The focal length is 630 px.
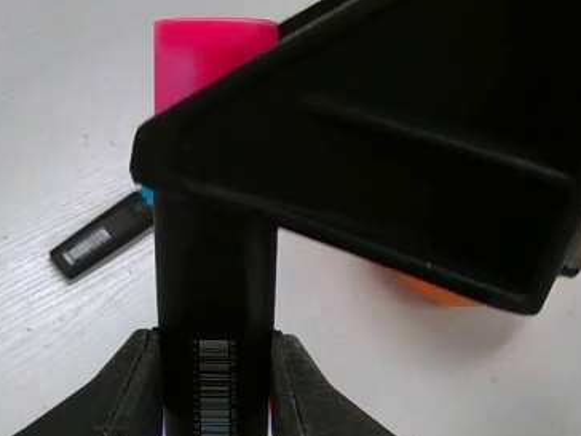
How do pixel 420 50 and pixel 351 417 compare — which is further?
pixel 420 50

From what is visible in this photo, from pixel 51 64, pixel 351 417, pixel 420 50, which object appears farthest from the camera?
pixel 51 64

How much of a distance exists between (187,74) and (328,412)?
0.232 ft

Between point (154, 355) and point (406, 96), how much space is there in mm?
69

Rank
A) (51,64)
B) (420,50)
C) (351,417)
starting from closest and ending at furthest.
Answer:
(351,417) → (420,50) → (51,64)

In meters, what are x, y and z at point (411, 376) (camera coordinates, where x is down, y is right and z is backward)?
(0.118, 0.089, -0.462)

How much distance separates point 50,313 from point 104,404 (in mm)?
320

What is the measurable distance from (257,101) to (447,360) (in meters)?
0.404

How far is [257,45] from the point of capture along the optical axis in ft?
0.412

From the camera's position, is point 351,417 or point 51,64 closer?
point 351,417

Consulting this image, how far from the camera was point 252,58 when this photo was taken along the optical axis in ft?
0.413

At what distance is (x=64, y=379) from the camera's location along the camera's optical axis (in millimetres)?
374

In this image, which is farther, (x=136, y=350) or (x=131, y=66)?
(x=131, y=66)

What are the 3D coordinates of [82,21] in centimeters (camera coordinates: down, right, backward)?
(-14.9, -15.9, -48.0)

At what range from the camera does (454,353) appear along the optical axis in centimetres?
48.3

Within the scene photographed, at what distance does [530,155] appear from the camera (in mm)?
111

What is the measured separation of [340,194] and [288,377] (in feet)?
0.116

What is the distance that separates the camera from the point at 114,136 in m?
0.451

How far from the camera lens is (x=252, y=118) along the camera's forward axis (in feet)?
0.389

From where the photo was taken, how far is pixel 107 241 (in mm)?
405

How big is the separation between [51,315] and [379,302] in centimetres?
23.7

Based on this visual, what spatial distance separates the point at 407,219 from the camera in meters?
0.117

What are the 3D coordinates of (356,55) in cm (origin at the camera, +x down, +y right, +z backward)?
(-2.8, 1.1, -11.3)
